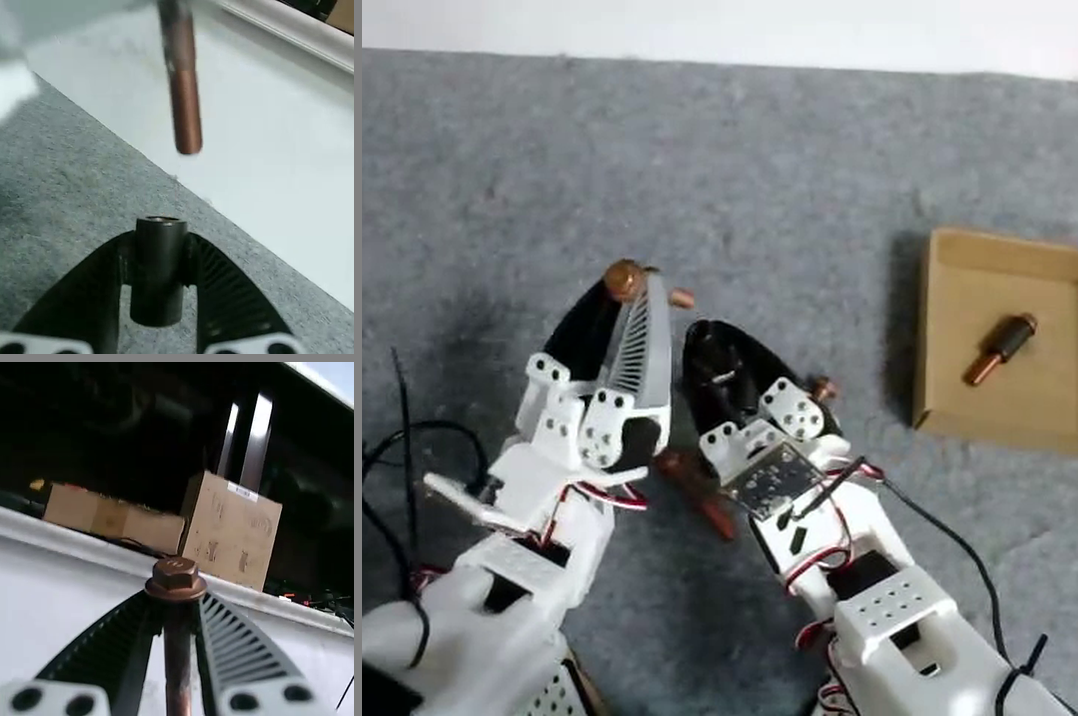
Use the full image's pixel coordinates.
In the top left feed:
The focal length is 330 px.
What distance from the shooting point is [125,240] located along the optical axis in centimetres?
12.0

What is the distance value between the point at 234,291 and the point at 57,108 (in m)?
0.488

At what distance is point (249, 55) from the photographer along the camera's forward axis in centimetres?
42.4

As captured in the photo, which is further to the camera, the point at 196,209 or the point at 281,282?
the point at 196,209

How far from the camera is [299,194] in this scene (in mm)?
420

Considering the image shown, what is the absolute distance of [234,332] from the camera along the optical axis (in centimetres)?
8.0

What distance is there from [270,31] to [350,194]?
21.3 cm

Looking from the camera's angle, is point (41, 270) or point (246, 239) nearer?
point (41, 270)

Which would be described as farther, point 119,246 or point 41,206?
point 41,206

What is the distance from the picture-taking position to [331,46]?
358 mm

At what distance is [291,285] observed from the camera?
395mm

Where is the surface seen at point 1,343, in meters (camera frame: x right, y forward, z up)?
(-0.036, 0.068, -0.034)

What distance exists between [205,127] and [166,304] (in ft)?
1.214

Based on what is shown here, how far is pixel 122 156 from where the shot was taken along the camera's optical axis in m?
0.480

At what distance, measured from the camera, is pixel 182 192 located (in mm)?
473

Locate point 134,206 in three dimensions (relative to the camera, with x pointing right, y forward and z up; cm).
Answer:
(-4.8, 37.8, -3.4)

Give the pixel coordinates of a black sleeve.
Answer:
(158, 267)

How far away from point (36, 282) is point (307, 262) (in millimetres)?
331
